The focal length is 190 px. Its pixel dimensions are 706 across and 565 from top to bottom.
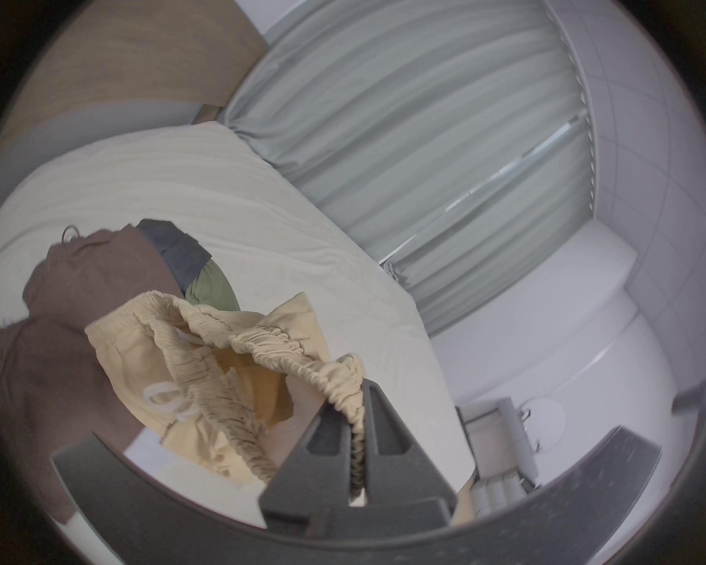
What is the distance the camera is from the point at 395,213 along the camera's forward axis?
4.002 feet

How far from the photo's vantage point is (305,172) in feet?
3.288

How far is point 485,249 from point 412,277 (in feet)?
2.410

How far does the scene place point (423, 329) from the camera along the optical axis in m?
1.439

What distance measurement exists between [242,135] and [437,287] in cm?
189.3

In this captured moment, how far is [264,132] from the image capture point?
0.787 metres

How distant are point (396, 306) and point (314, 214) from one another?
2.424 ft

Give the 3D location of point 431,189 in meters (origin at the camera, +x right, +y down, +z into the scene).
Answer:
(0.514, -0.606, 1.115)

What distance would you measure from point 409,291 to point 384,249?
587 mm

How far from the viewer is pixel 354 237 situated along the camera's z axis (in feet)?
4.338

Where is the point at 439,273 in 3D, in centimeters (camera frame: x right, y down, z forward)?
(79.3, -8.3, 164.8)

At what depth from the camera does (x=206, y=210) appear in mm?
387

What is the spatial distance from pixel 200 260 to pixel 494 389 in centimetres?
277.7

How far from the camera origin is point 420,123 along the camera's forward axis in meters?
0.834

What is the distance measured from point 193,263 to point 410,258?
144.9 cm

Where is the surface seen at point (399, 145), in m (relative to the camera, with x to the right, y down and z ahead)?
(0.262, -0.778, 0.924)

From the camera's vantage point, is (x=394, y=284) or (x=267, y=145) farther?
(x=394, y=284)

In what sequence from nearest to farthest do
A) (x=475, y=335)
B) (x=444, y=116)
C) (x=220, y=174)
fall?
(x=220, y=174), (x=444, y=116), (x=475, y=335)

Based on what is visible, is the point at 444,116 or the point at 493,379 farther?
the point at 493,379

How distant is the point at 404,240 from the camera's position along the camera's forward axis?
1.369m

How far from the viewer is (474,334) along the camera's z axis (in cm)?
190.7

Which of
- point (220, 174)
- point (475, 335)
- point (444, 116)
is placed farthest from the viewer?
point (475, 335)

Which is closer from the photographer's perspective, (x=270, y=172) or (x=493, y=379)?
(x=270, y=172)
